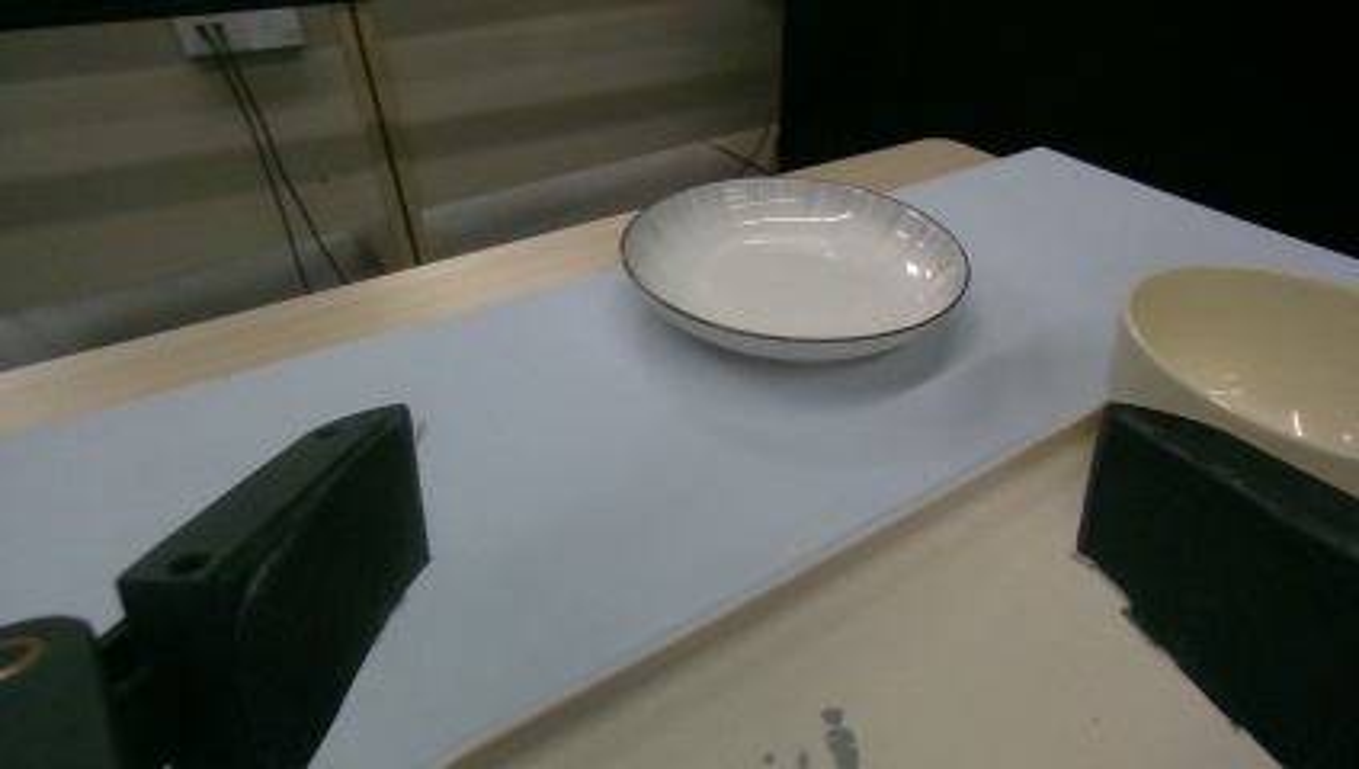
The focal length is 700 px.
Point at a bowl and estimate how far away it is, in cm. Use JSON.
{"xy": [1251, 344], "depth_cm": 28.7}
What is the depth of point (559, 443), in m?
0.29
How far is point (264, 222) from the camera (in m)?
1.25
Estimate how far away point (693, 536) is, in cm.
25.5
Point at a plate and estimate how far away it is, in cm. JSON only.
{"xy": [796, 264], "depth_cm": 40.1}
